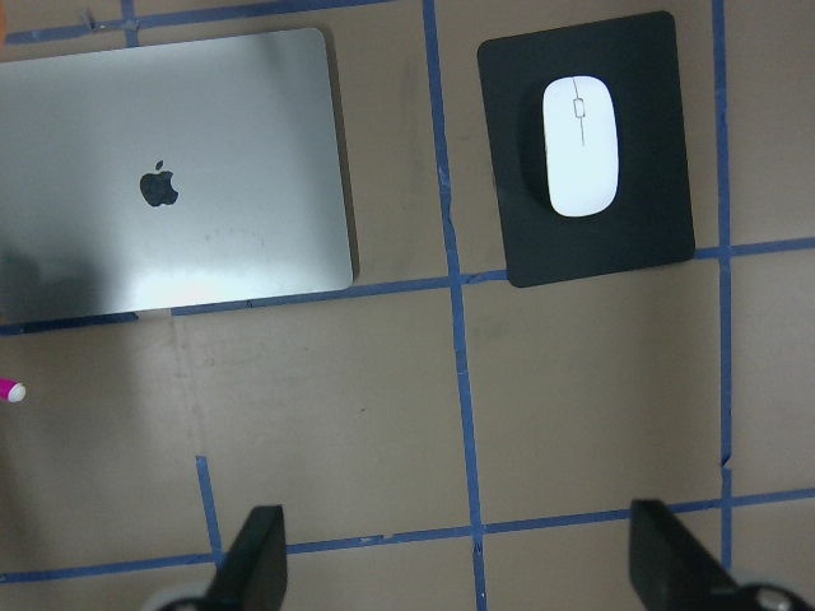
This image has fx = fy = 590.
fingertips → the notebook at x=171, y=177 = 0.43 metres
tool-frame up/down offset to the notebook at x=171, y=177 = up by 0.13 metres
